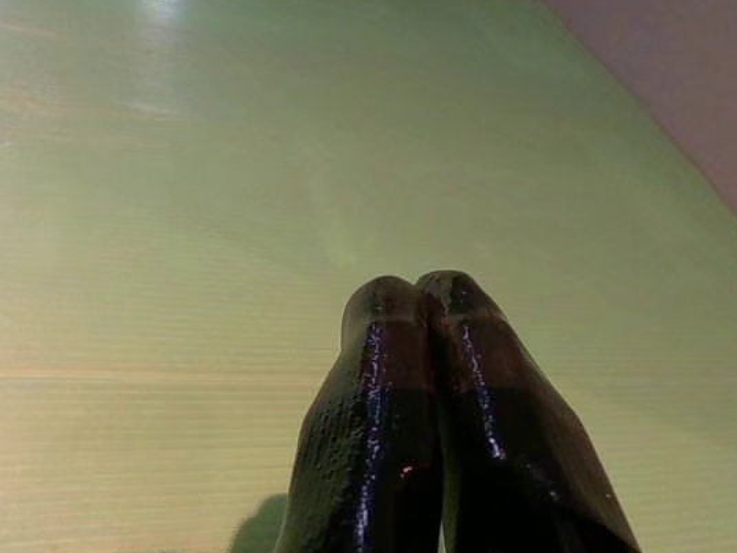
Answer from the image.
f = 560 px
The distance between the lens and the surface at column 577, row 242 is 26.9 centimetres.
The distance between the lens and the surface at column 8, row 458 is 13.1 centimetres.
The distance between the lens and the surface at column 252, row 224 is 21.0 centimetres.
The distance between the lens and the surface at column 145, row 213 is 19.8 centimetres.
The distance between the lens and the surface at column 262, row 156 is 24.3 centimetres.
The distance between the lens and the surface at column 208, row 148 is 23.5 centimetres.
